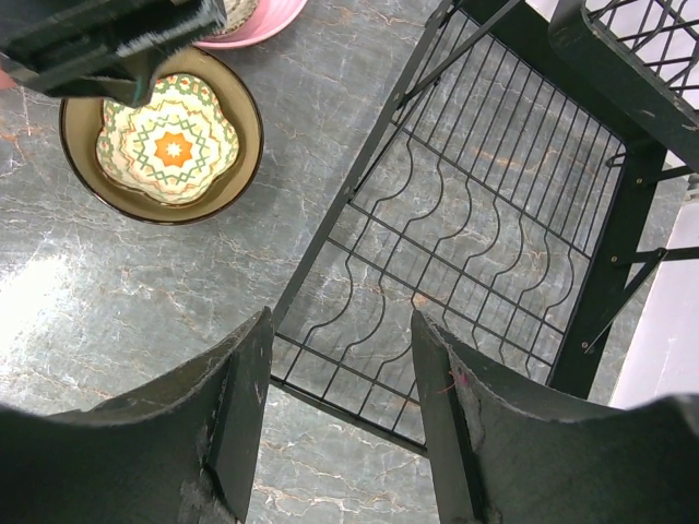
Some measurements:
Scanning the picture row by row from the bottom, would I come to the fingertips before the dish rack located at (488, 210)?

yes

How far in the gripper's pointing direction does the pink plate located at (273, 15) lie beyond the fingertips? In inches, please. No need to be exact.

13 in

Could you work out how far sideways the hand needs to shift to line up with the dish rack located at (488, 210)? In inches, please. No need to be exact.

6 in right

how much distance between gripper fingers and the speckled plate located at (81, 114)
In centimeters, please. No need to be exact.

25 cm

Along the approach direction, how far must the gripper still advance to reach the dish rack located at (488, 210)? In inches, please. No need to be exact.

10 in

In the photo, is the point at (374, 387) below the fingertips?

yes

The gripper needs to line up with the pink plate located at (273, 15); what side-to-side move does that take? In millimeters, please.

60 mm left

